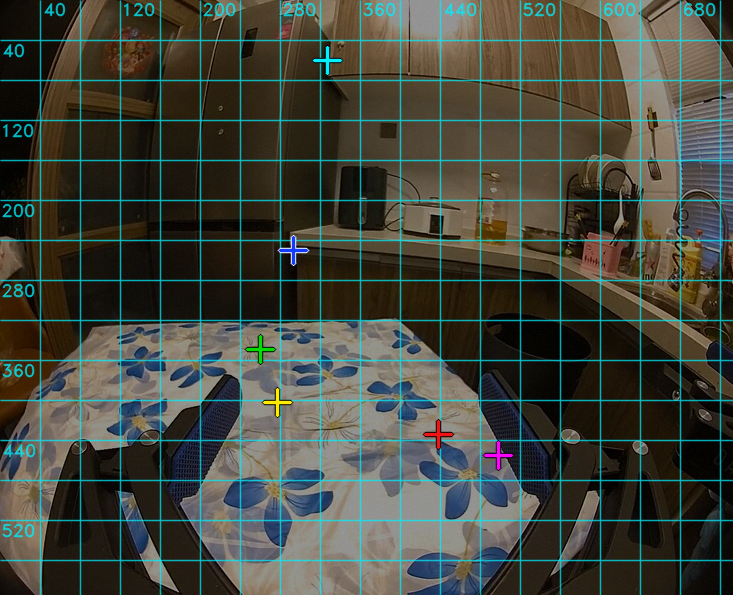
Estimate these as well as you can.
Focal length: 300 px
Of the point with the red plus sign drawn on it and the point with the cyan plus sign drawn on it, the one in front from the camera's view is the point with the red plus sign drawn on it.
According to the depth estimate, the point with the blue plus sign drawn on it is 109.5 cm from the camera.
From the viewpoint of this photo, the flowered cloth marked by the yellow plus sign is 36.1 cm away.
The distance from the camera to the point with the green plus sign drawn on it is 49.2 cm.
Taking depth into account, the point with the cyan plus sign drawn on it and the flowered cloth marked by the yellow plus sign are 141.4 cm apart.
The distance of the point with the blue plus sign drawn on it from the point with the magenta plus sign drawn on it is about 98.8 cm.
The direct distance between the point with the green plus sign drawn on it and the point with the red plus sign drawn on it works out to 33.2 cm.
